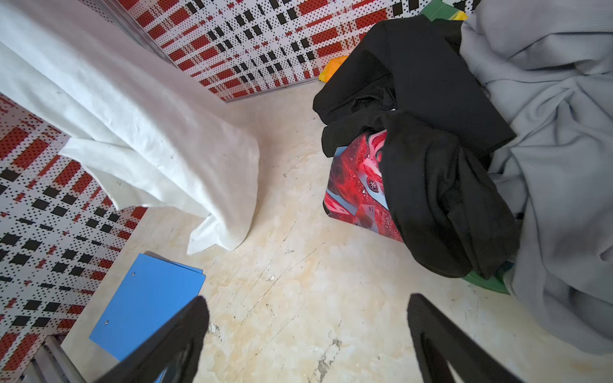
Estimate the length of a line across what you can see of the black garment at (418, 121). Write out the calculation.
Physical size ≈ 27.0 cm
Endpoints: (355, 48), (518, 238)
Apparent size = √((518 - 355)² + (238 - 48)²) = 250 px
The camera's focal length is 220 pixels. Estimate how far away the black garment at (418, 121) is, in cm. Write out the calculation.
Distance = focal length · physical size / apparent size = 220 · 27.0 / 250 = 23.8 cm
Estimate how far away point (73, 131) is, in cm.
26.8
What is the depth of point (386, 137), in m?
0.206
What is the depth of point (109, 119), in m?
0.238
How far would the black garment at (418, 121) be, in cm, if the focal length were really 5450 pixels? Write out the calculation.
Distance = focal length · physical size / apparent size = 5450 · 27.0 / 250 = 588.6 cm
